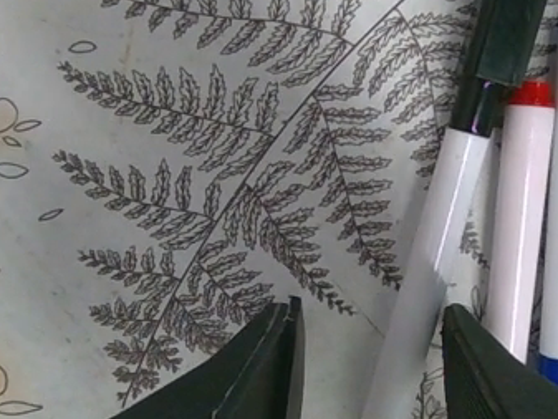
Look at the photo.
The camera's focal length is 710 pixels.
**Question:** I want to know how far point (x=333, y=106) is from the camera. In cm, please. Digits only.
**Answer:** 14.7

**Question:** Point (x=33, y=9) to the tilted black-capped marker at pixel (x=436, y=264), how far (cm)? Digits only.
**Answer:** 9.6

**Question:** What's the distance between point (x=361, y=239) and point (x=331, y=105) (cm)? Digits only.
**Answer:** 2.9

**Question:** how about point (x=467, y=25), is it farther than 10 centimeters from the camera
Return a boolean.
**Answer:** True

**Question:** What's the camera depth reading for the tilted black-capped marker at pixel (x=436, y=264) (cm)? Digits only.
**Answer:** 14.4

**Question:** Please compute the straight-line distance between point (x=5, y=239) and point (x=333, y=106). In cm, please. Digits only.
**Answer:** 7.3

